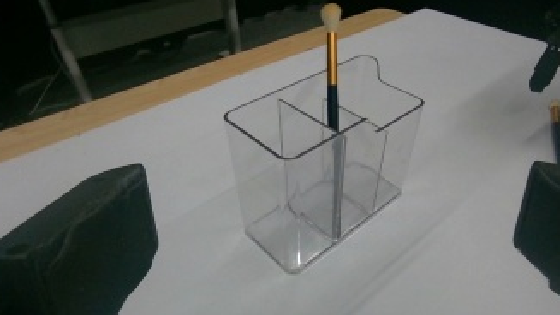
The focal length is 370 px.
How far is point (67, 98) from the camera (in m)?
1.787
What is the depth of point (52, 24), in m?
1.365
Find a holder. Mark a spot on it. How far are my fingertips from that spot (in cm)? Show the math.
Where the fingertips would meet: pixel (326, 177), depth ≈ 10.8 cm
Holder: pixel (321, 175), depth ≈ 21.3 cm
Forward = object depth − fingertip depth = 21.3 − 10.8 = 10.5 cm
Right of the fingertips ≈ 0.2 cm
Down from the fingertips ≈ -0.6 cm
Straight-line distance = √(forward² + right² + down²) = √(10.5² + 0.2² + (-0.6)²) = 10.5 cm
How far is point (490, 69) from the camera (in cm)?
49.4
